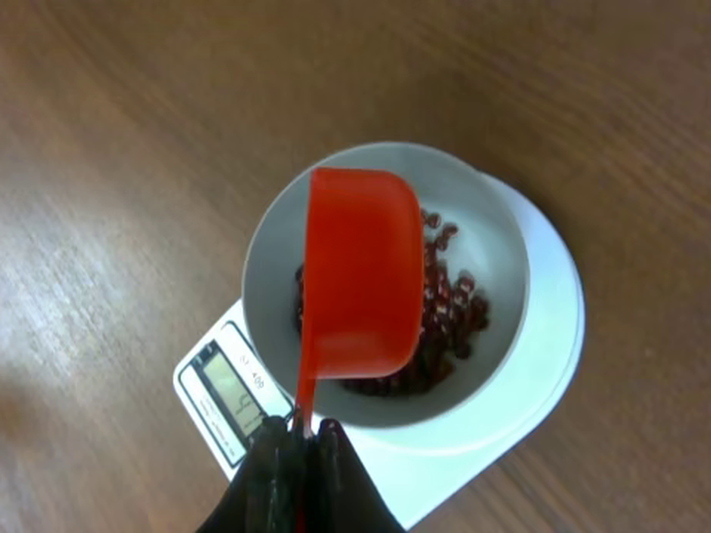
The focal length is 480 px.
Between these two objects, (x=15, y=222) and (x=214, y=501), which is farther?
(x=15, y=222)

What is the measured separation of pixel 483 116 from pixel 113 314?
0.286 meters

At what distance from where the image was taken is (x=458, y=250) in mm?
235

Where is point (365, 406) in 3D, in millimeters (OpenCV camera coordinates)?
(4, 62, 213)

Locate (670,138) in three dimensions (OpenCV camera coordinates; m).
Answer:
(0.162, -0.066, 0.263)

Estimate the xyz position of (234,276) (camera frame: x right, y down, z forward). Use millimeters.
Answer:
(-81, 6, 316)

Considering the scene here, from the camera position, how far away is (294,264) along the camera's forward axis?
0.768 feet

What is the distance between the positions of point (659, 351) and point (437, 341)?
0.109 m

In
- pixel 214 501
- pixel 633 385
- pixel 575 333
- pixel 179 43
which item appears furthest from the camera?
pixel 179 43

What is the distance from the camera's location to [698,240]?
0.819 ft

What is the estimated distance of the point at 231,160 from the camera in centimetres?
33.7

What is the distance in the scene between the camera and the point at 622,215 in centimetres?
26.1

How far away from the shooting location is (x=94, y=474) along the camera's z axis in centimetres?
31.4

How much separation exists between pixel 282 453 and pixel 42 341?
362 millimetres

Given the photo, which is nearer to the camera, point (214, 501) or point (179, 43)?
point (214, 501)

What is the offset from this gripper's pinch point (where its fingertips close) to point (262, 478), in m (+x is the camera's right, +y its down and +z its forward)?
(-0.004, -0.005, -0.028)

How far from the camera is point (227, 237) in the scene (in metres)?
0.324

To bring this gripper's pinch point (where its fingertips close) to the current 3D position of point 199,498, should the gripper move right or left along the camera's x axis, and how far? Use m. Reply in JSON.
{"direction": "left", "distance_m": 0.088}

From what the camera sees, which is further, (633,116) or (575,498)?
(633,116)

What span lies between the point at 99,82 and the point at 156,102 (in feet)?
0.235

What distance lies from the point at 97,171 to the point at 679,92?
1.295 feet

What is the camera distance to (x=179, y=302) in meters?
0.324

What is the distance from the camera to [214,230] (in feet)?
1.078

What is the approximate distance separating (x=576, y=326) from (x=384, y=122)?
168 millimetres

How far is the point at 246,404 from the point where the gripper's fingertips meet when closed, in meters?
0.194

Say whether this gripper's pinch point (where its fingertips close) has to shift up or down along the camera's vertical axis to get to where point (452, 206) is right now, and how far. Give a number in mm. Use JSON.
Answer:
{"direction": "up", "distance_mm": 63}

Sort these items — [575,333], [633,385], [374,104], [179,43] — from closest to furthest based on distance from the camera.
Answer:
[575,333], [633,385], [374,104], [179,43]
